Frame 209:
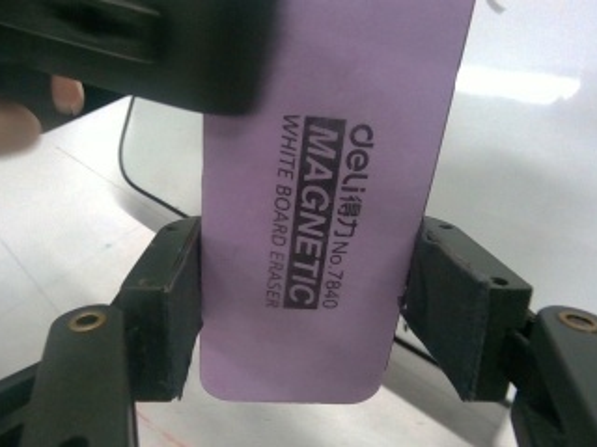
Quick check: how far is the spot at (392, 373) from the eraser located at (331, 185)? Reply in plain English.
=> Approximately 12.2 cm.
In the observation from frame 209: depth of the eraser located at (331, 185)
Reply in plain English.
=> 9.0 cm, roughly.
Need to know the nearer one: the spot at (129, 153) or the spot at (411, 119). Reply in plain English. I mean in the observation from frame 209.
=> I'd say the spot at (411, 119).
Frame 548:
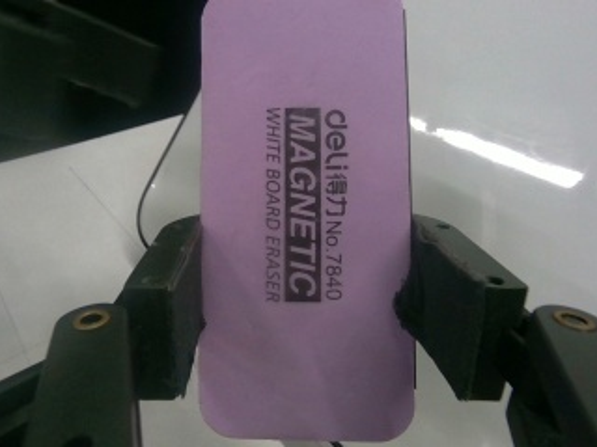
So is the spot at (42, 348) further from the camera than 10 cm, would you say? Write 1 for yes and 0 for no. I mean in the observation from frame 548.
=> 1
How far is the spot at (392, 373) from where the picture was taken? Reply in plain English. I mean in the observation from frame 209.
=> About 18.0 cm.
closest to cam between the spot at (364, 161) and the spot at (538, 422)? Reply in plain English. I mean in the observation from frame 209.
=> The spot at (538, 422) is closer to the camera.
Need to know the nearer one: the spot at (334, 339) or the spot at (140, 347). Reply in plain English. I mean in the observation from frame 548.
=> The spot at (140, 347), I think.
